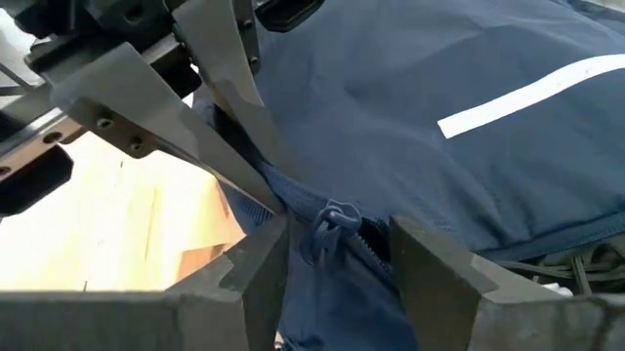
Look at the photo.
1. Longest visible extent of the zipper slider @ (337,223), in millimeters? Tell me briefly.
In real life, the zipper slider @ (337,223) is about 27 mm long.
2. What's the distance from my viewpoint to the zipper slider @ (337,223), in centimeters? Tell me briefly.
The distance between the lens and the zipper slider @ (337,223) is 11.2 cm.
